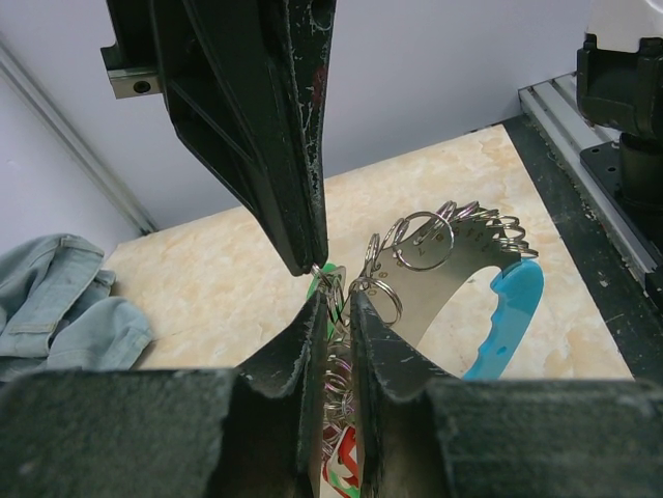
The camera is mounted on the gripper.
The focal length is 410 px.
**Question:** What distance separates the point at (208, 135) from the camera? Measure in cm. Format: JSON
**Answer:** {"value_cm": 15}

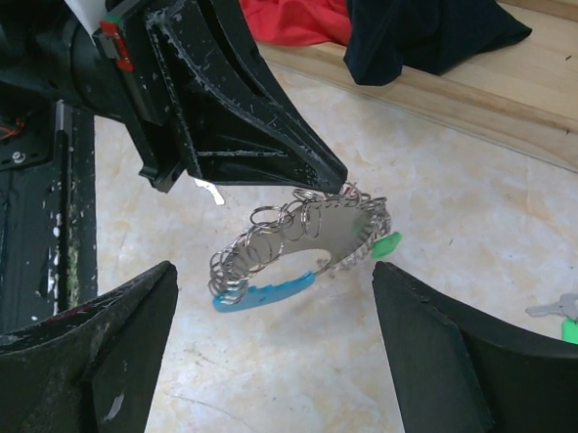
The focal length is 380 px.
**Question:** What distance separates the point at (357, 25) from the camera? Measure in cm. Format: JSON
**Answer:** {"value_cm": 31}

